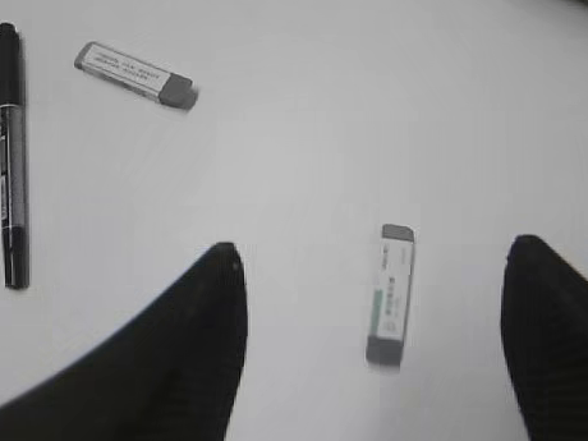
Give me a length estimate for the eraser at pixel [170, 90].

approx. 6.2cm

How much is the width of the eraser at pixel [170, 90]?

approx. 1.5cm

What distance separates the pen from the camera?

approx. 31.3cm

